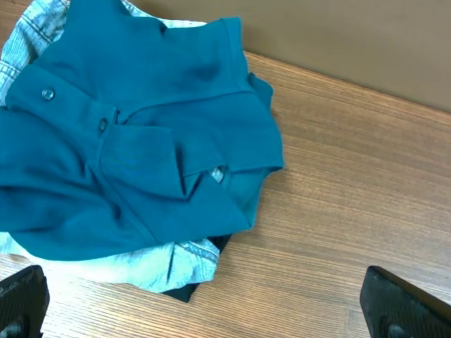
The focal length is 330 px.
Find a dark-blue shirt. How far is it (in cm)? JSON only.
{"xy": [126, 136], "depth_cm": 25.7}
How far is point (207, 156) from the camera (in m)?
0.278
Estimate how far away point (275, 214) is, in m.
0.368
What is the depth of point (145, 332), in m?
0.316
